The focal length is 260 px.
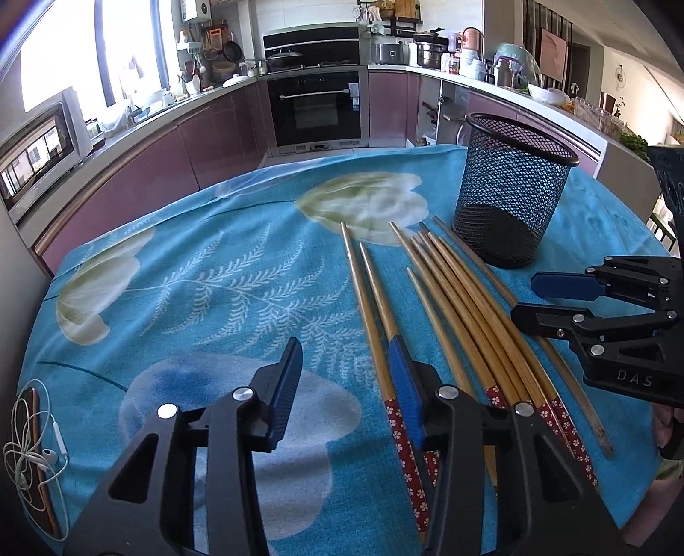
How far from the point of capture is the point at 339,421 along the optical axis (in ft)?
0.377

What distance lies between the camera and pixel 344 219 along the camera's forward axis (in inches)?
8.77

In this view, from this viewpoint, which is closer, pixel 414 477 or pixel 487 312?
pixel 414 477

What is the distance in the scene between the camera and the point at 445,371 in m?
0.130

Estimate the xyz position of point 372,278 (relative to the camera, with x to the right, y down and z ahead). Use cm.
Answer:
(1.8, 0.1, 17.5)

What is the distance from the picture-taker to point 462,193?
18.5 cm

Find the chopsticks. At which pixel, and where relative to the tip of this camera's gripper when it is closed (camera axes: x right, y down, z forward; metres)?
[452, 297], offset (0.070, -0.022, 0.028)

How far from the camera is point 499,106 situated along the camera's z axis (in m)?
0.765

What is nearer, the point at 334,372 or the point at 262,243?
the point at 334,372

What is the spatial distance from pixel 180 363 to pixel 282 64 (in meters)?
2.481

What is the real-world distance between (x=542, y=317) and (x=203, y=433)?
0.174m

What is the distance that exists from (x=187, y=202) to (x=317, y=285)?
0.206 m

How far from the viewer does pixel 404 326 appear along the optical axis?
151 millimetres

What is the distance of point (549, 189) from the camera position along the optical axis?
0.411 feet

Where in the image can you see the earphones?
(31, 449)

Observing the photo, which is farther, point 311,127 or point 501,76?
point 311,127

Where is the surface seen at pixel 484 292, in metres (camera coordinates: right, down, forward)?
(0.093, 0.010, 0.158)

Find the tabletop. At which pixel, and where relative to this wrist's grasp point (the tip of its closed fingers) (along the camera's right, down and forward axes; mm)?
(213, 278), offset (-98, -34, 51)

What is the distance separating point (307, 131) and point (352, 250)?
7.481ft

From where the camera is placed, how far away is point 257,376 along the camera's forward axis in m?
0.087
